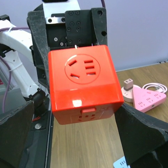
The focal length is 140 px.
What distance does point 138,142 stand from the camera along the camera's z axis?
89 millimetres

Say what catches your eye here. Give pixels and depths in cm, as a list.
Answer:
- pink strip [147,99]: 56.9 cm

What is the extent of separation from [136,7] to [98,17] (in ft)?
2.06

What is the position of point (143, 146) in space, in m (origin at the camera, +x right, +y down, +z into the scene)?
(0.035, 0.037, 0.082)

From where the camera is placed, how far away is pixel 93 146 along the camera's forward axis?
514 mm

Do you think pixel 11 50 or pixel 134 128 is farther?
pixel 11 50

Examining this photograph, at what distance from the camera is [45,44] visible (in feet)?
0.58

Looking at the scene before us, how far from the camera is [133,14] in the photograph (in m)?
0.72

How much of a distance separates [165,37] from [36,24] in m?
0.85

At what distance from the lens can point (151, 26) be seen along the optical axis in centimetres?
76.9

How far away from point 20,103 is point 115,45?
0.64 metres

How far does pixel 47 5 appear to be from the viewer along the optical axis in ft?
0.70

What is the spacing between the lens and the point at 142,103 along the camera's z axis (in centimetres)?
56.0

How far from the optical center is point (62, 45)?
0.22 m

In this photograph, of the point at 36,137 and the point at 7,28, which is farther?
the point at 36,137

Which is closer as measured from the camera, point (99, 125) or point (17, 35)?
point (17, 35)

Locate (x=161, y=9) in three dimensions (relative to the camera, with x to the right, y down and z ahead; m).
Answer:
(0.396, -0.382, 0.722)

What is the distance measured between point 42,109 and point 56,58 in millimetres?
559
